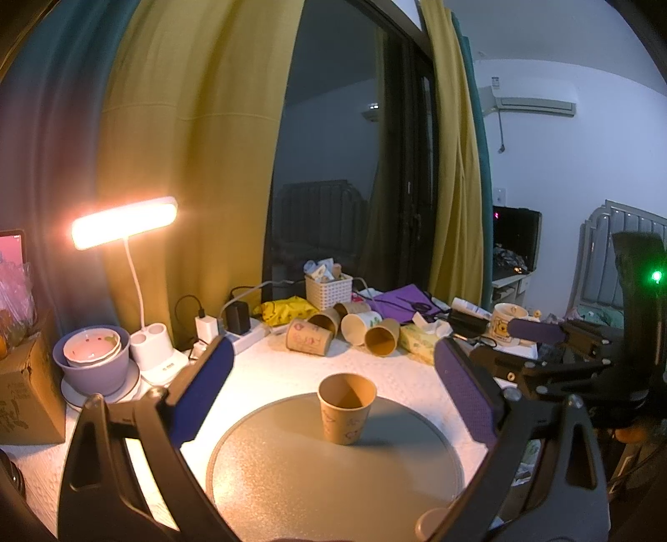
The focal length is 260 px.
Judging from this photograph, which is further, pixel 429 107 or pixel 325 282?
pixel 429 107

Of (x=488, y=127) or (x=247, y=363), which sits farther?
(x=488, y=127)

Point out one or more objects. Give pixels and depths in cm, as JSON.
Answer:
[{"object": "grey round mat", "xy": [292, 480], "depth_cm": 22.6}]

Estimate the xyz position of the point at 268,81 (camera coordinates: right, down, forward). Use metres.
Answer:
(-0.134, -0.407, 0.425)

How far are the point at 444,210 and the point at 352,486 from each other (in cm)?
113.9

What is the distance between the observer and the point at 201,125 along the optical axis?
389mm

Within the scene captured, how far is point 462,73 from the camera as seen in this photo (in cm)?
90.2

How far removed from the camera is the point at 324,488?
21.8cm

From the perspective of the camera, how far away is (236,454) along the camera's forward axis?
0.251 metres

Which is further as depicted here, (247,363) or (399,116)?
(399,116)

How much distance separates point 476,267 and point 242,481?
4.219ft

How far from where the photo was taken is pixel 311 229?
798mm

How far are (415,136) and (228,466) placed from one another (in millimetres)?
1265

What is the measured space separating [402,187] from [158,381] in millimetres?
1148

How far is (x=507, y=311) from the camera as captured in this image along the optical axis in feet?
1.726

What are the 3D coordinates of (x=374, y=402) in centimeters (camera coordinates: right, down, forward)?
(7.2, 21.7, 37.9)

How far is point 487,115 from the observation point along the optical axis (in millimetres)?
1677

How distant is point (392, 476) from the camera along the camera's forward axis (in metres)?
0.233
